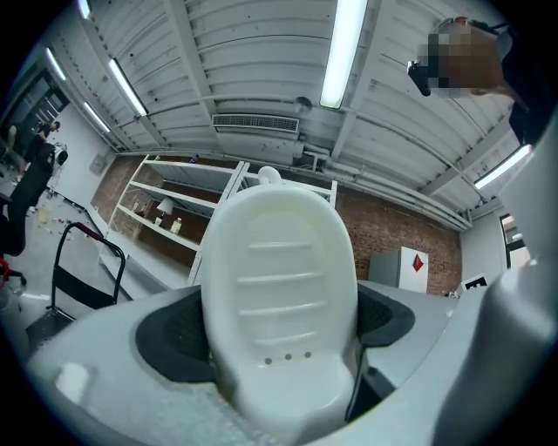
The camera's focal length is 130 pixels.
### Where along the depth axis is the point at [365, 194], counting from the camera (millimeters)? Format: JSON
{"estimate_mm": 1907}

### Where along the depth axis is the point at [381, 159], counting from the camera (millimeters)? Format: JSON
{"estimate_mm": 1591}

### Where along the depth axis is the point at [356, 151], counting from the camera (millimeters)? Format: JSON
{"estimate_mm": 1651}

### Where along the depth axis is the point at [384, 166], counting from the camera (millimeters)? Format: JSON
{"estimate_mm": 1672}

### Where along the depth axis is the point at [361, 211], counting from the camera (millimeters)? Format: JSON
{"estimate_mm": 1809}

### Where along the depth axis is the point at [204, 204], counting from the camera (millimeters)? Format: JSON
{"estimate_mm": 1139}

